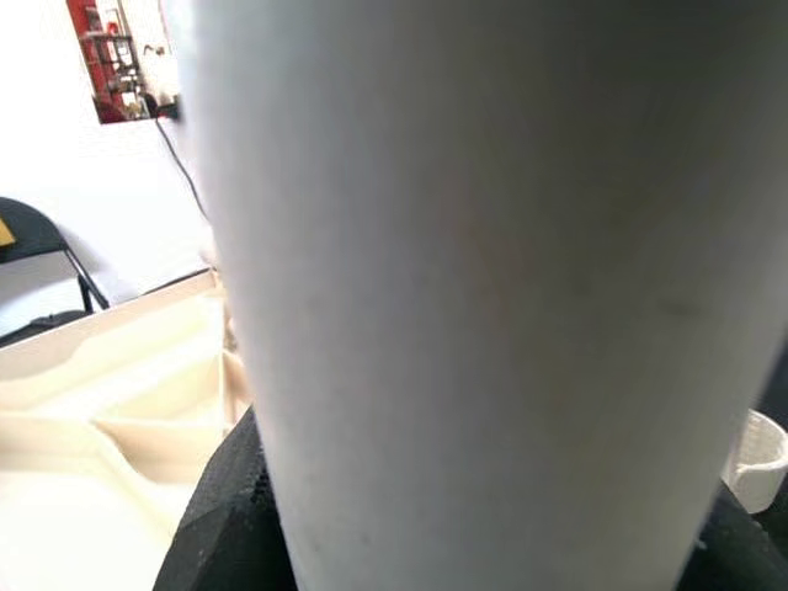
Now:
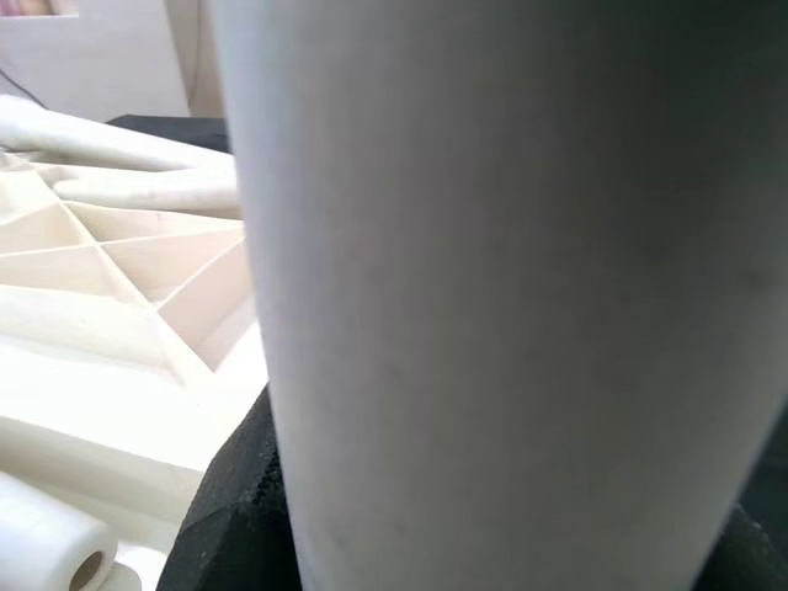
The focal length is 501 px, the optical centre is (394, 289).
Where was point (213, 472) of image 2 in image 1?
on the gripper
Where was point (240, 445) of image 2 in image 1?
on the gripper
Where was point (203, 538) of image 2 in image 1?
on the gripper
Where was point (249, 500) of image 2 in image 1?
on the gripper
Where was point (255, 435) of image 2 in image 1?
on the gripper
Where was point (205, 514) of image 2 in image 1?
on the gripper
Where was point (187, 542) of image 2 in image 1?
on the gripper
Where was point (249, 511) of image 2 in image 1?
on the gripper
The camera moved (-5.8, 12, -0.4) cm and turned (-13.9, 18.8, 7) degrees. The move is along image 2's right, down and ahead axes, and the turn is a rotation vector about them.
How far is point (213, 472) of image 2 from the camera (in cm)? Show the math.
Match in image 1: it moves with the camera, so can't triangulate
Depth by eye ≈ 6.6 cm
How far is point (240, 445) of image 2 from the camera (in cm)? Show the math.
Match in image 1: it moves with the camera, so can't triangulate
Depth by eye ≈ 6.8 cm
